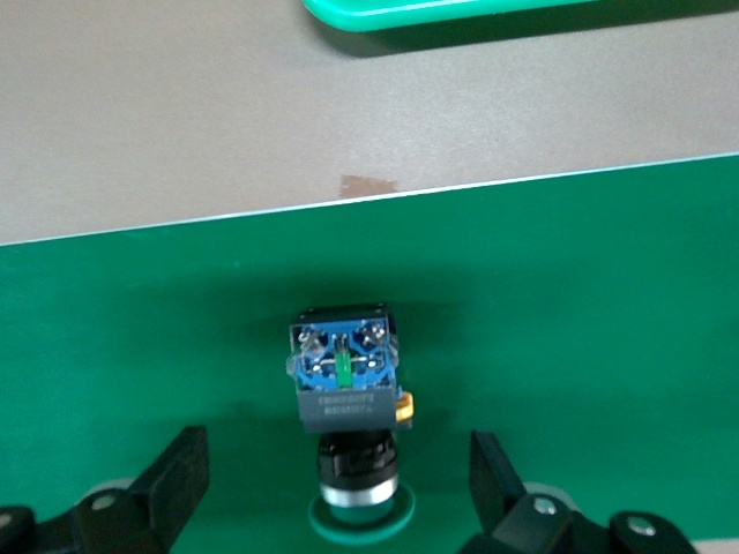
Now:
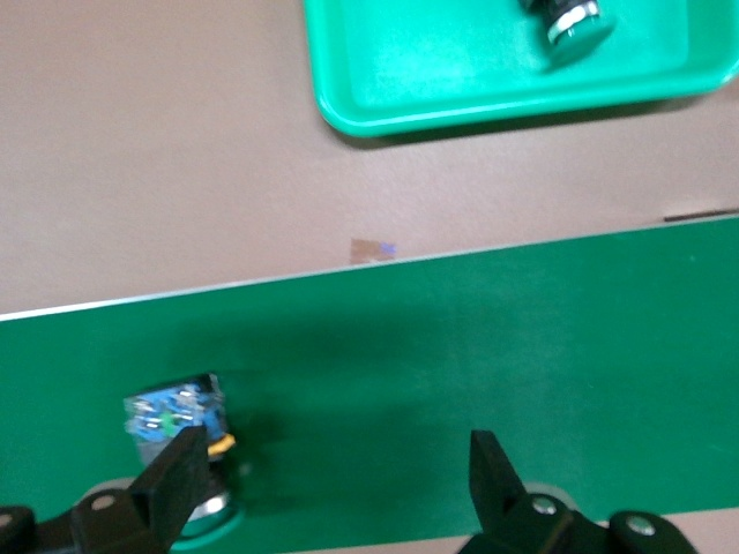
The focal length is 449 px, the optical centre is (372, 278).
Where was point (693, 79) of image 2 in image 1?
out of view
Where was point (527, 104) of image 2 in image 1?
out of view
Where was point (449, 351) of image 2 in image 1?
[468, 317]
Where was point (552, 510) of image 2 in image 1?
on the gripper
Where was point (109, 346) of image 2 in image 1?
[7, 304]
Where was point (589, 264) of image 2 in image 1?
[667, 201]
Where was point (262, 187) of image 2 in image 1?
[227, 105]
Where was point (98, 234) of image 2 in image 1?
[20, 164]
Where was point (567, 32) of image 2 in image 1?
out of view
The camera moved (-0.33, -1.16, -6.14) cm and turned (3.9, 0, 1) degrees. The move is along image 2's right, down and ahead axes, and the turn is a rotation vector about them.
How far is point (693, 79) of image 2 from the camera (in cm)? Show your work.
Match in image 1: out of view, so can't triangulate
Depth by eye ≈ 25.5 cm
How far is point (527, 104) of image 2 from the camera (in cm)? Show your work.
Match in image 1: out of view, so can't triangulate
Depth by eye ≈ 26.0 cm
